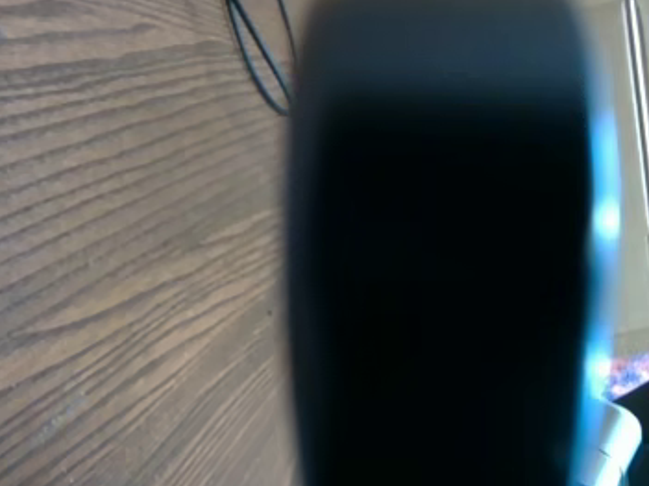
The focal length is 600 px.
- Which is the more faraway one, the spot at <269, 429> or the spot at <47, 326>? Answer in JSON.
- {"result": "spot at <269, 429>"}
- How far away does the spot at <259, 224> sit from the point where this was shot (m)? Answer in JSON.
- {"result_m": 0.434}
- Who's closer to the camera, the spot at <276, 146> or the spot at <2, 15>? Answer in JSON.
- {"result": "spot at <2, 15>"}
- Okay, the spot at <185, 72> versus the spot at <137, 250>: which one's closer to the camera? Answer in JSON.
- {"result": "spot at <137, 250>"}
- The spot at <269, 429> to the spot at <2, 15>, how far (m)? Answer in JSON.
- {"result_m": 0.257}
